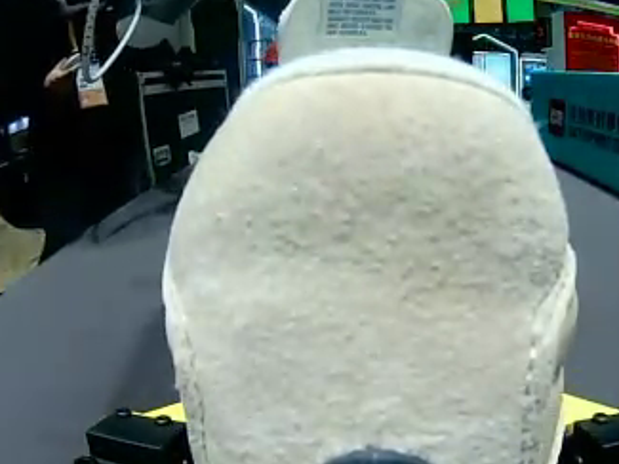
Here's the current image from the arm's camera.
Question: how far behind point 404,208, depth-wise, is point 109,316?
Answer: 191 mm

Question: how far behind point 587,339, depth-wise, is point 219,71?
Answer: 2446 mm

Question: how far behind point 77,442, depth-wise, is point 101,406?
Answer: 23 mm

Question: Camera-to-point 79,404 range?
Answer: 163 mm

